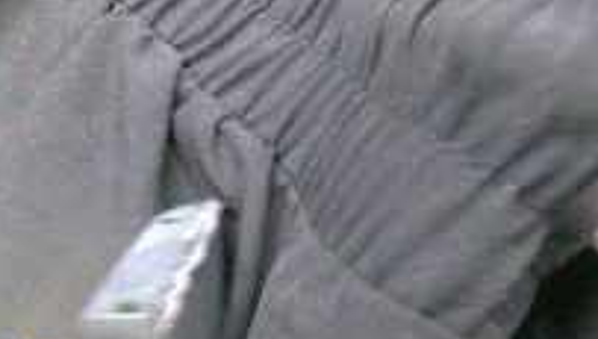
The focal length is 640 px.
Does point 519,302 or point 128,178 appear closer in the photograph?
point 519,302

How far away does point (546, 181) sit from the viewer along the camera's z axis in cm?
7.3

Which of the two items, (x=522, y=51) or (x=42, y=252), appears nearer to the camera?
(x=522, y=51)

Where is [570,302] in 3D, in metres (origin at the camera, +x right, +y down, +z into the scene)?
(0.038, 0.019, 0.087)

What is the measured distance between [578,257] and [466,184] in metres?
0.02

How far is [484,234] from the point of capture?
0.246ft

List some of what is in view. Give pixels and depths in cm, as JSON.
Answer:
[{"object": "elastic waistband", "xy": [369, 107], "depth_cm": 8.8}]

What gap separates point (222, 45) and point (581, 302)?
0.06m

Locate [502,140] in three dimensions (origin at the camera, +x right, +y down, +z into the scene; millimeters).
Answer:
(24, -3, 75)

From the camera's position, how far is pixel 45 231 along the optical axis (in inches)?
4.64

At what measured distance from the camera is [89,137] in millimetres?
115

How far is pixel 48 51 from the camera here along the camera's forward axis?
127 mm

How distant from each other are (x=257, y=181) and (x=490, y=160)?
0.110 ft

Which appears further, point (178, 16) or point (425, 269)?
point (178, 16)

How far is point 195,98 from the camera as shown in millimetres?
101

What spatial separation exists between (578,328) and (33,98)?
104mm

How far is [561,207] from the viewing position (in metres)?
0.07

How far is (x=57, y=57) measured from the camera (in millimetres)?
124
